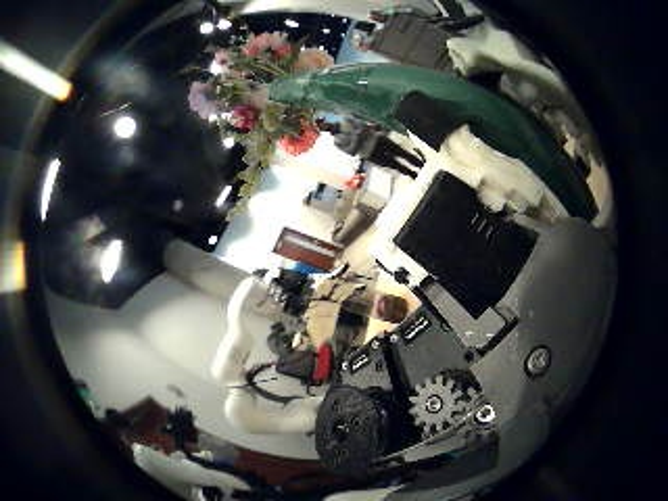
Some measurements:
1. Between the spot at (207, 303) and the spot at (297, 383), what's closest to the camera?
The spot at (297, 383).
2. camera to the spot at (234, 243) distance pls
3.82 meters.
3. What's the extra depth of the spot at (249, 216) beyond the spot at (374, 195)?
1.33 meters.
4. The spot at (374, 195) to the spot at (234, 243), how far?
3.62 meters.
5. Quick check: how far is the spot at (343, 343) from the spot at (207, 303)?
2.33 meters.
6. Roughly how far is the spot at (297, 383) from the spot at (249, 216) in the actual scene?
4.11 meters.
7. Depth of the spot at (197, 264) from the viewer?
2.18 meters.
